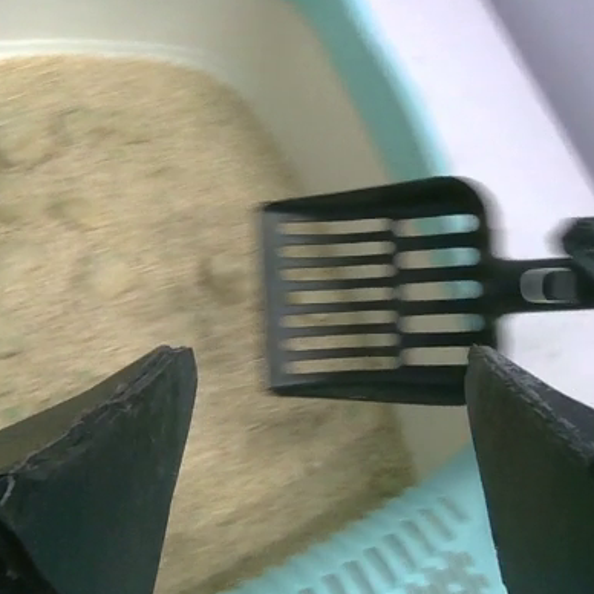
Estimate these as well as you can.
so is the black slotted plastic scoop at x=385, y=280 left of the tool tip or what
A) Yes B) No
B) No
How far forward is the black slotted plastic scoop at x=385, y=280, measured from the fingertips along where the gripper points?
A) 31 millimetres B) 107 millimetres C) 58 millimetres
B) 107 millimetres
